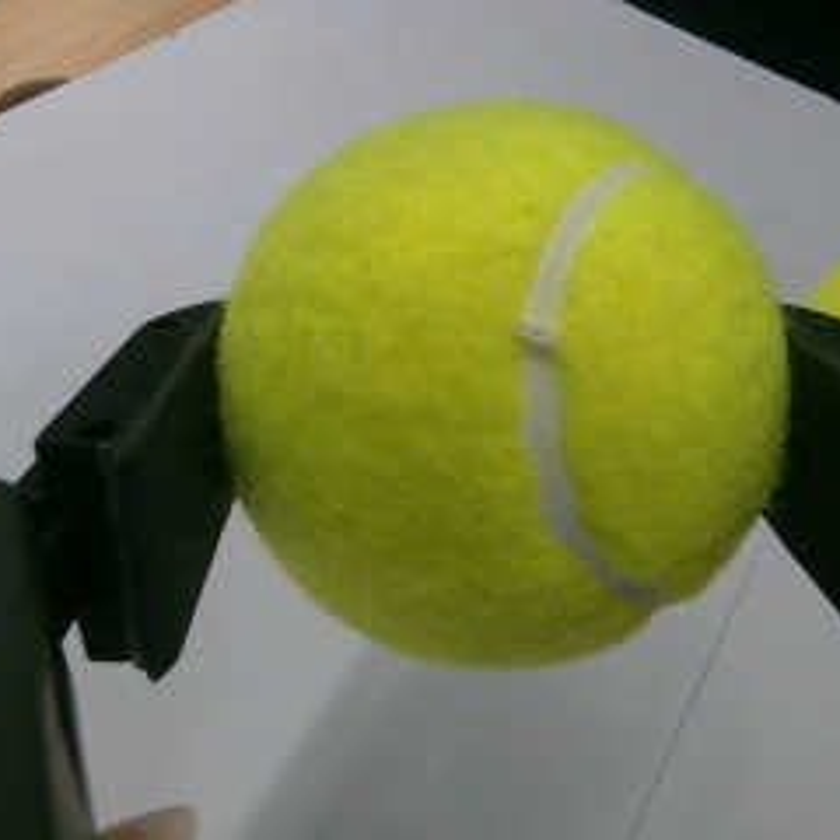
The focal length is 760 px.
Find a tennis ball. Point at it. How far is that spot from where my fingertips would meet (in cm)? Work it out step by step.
Where the fingertips would meet: pixel (474, 387), depth: about 10.8 cm
Tennis ball: pixel (505, 351), depth: about 7.4 cm
Ahead = object depth - fingertip depth = 7.4 - 10.8 = -3.4 cm
Right of the fingertips: about 0.2 cm
Down from the fingertips: about -0.2 cm
Total distance = sqrt(ahead^2 + right^2 + down^2) = sqrt((-3.4)^2 + 0.2^2 + (-0.2)^2) = 3.4 cm
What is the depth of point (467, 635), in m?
0.086
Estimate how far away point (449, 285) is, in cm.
7.5
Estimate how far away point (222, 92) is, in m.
0.307
